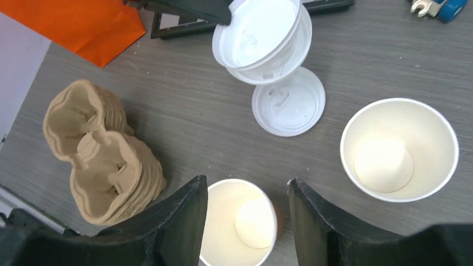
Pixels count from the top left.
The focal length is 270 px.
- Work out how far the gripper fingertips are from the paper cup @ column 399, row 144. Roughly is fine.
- Roughly 22 cm.
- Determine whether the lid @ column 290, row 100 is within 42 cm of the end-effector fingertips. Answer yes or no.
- yes
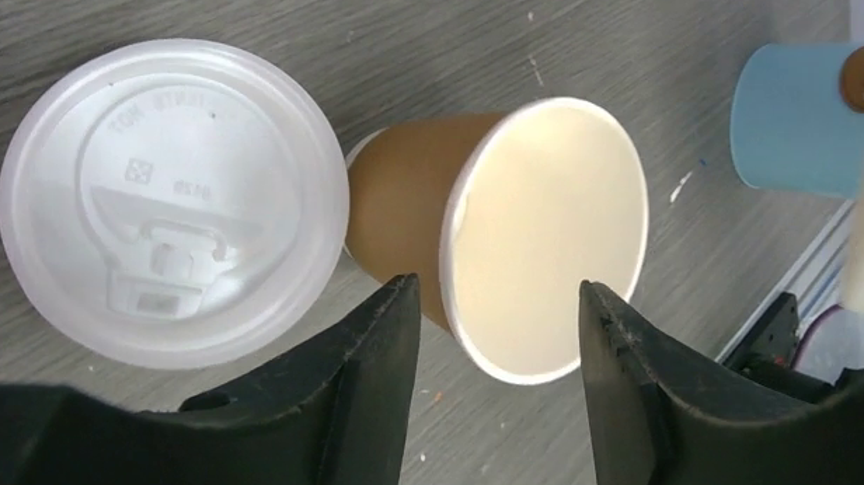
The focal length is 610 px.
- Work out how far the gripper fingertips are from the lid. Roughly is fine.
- Roughly 10 cm.
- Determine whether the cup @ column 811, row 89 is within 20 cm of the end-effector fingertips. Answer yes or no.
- no
